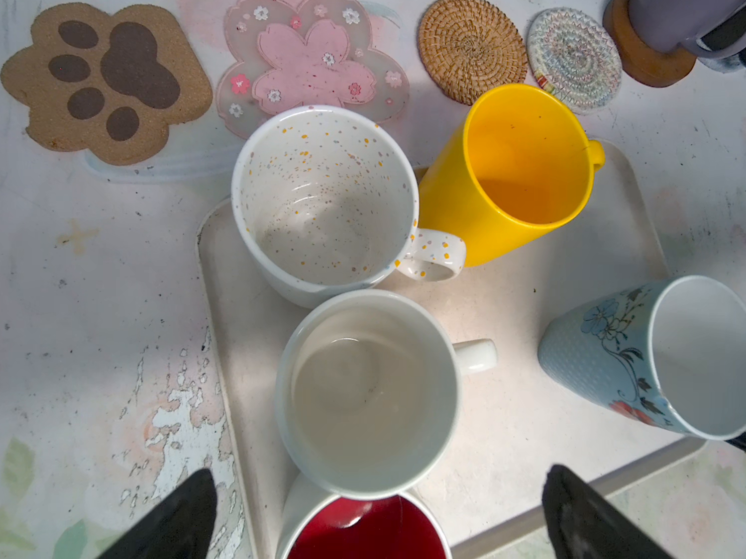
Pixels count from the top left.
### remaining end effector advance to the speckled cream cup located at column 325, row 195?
18.7 centimeters forward.

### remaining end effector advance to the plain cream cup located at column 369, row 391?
11.5 centimeters forward.

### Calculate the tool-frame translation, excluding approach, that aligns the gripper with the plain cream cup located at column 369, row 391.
0.8 centimeters left, then 8.5 centimeters down.

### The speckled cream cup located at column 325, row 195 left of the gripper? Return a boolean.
True

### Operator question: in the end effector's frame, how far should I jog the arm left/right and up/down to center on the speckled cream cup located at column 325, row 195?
4.1 centimeters left, then 2.7 centimeters up.

